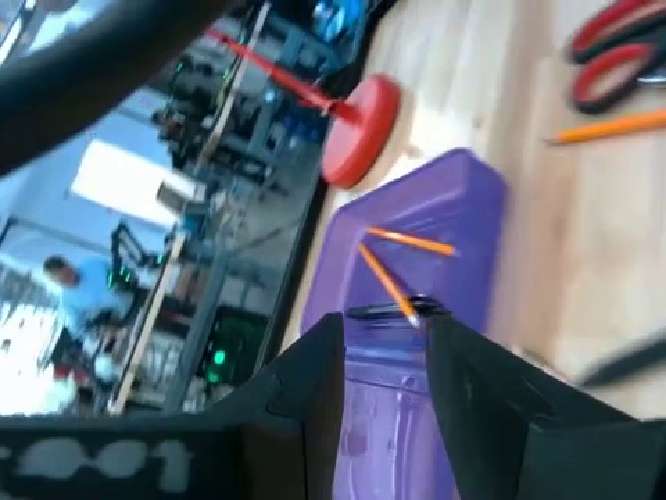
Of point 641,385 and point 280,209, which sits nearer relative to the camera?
point 641,385

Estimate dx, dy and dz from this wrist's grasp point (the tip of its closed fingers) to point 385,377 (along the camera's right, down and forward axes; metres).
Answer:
(0.024, 0.072, 0.215)

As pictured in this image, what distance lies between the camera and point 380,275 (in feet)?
1.31

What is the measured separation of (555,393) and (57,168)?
14.202ft

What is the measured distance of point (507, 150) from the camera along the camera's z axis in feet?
1.05

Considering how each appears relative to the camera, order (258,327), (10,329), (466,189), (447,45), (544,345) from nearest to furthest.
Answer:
(544,345)
(466,189)
(447,45)
(258,327)
(10,329)

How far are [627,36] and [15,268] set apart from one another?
13.329 ft

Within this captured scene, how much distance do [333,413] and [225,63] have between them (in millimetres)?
3950

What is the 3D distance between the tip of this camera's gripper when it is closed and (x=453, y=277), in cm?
16.3

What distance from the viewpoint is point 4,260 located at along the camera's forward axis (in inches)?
133.97

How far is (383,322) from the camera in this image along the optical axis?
379 mm

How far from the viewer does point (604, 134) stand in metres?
0.24

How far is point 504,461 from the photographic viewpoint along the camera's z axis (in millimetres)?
65

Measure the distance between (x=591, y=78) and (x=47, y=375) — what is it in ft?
12.96

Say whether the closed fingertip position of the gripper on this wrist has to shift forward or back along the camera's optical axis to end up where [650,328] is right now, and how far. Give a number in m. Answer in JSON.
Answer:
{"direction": "forward", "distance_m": 0.081}

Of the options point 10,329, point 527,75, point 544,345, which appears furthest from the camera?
point 10,329

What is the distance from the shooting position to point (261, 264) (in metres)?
3.53

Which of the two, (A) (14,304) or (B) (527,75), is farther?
(A) (14,304)

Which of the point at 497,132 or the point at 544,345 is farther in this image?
the point at 497,132

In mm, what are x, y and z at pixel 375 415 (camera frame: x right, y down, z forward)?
(32, 126, 338)

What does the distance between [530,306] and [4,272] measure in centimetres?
405.1

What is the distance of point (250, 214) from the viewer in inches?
148.36

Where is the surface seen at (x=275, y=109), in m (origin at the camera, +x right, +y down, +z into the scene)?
(-0.459, -1.130, 3.631)

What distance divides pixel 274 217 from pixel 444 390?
3.75 metres

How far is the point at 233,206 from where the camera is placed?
374.8 cm

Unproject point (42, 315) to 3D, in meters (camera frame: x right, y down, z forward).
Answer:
(-2.175, 0.494, 3.400)

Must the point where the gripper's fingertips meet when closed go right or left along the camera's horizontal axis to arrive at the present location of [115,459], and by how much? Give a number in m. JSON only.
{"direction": "left", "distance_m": 0.031}
